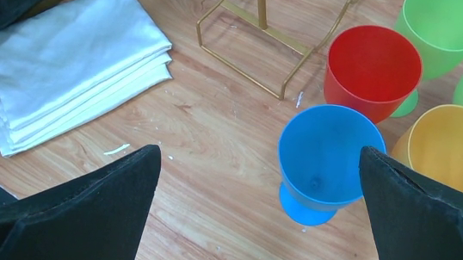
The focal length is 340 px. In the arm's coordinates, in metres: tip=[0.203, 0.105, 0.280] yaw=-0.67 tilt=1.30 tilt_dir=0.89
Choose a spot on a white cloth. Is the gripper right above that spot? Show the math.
White cloth: pixel (79, 58)
Spot straight below the gripper: (262, 223)
Error right in the picture ≈ -0.260 m
Error up in the picture ≈ 0.219 m
Picture right, in the arm's axes = (cos(yaw), sin(yaw)) = (cos(-0.67), sin(-0.67)) = (0.784, -0.621)
Picture up, in the arm's axes = (-sin(yaw), cos(yaw)) = (0.621, 0.784)
Move = error right · picture right + error up · picture up = -0.260 · (0.784, -0.621) + 0.219 · (0.621, 0.784) = (-0.068, 0.333) m
New position = tip + move = (0.203, 0.105) + (-0.068, 0.333) = (0.135, 0.438) m
Distance to move = √((-0.068)² + 0.333²) = 0.340 m
Lined up (within 0.02 m)? 0.340 ≥ 0.02, so no
